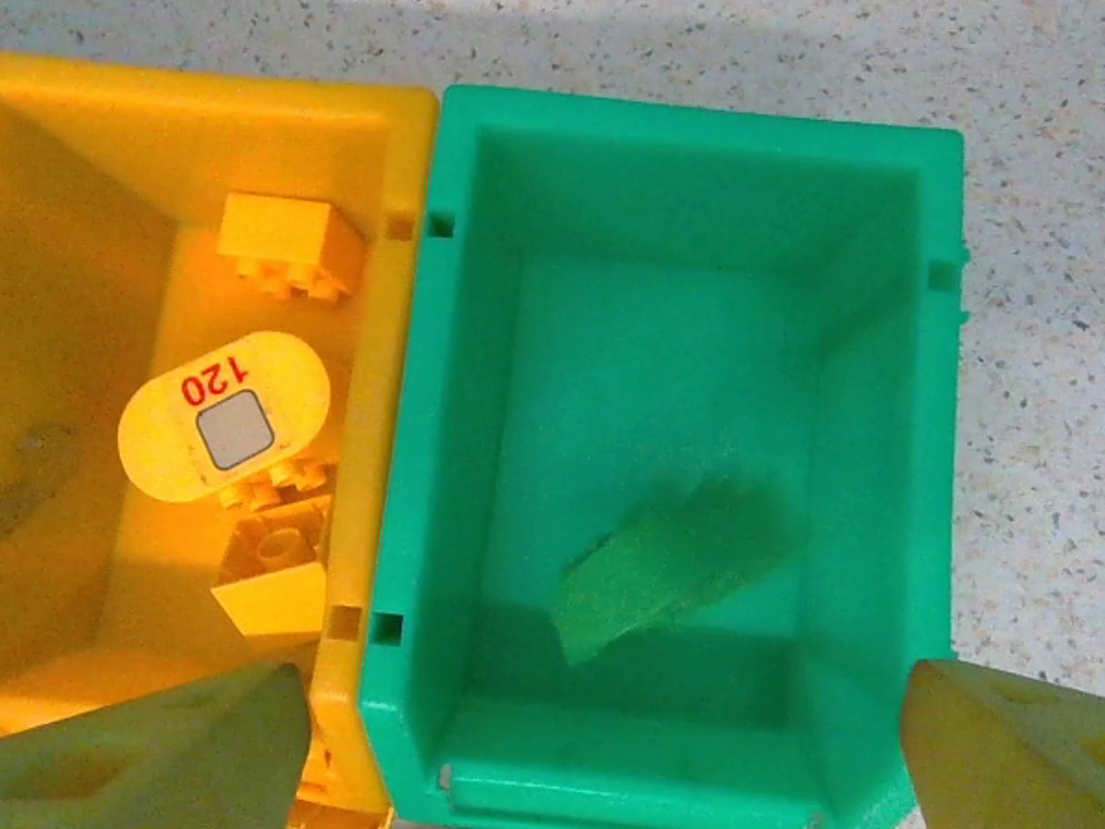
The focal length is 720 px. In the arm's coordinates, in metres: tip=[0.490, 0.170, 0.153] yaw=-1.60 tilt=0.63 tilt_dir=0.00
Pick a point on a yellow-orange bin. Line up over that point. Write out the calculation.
Yellow-orange bin: pixel (185, 96)
Spot straight below the gripper: (612, 617)
Offset right in the picture ≈ -0.099 m
Offset up in the picture ≈ 0.127 m
Picture right, in the arm's axes = (cos(yaw), sin(yaw)) = (cos(-1.60), sin(-1.60)) = (-0.029, -1.000)
Picture up, in the arm's axes = (-sin(yaw), cos(yaw)) = (1.000, -0.029)
Move = offset right × picture right + offset up × picture up = -0.099 × (-0.029, -1.000) + 0.127 × (1.000, -0.029) = (0.130, 0.095) m
Goal = tip + move = (0.490, 0.170) + (0.130, 0.095) = (0.620, 0.265) m
Length of the move = √(0.130² + 0.095²) = 0.161 m
Lined up to begin with (within 0.02 m)? 0.161 ≥ 0.02, so no
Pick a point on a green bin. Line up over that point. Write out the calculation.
Green bin: pixel (700, 139)
Spot straight below the gripper: (612, 617)
Offset right in the picture ≈ 0.023 m
Offset up in the picture ≈ 0.112 m
Picture right, in the arm's axes = (cos(yaw), sin(yaw)) = (cos(-1.60), sin(-1.60)) = (-0.029, -1.000)
Picture up, in the arm's axes = (-sin(yaw), cos(yaw)) = (1.000, -0.029)
Move = offset right × picture right + offset up × picture up = 0.023 × (-0.029, -1.000) + 0.112 × (1.000, -0.029) = (0.111, -0.026) m
Goal = tip + move = (0.490, 0.170) + (0.111, -0.026) = (0.601, 0.144) m
Length of the move = √(0.111² + (-0.026)²) = 0.114 m
Lined up to begin with (within 0.02 m)? 0.114 ≥ 0.02, so no
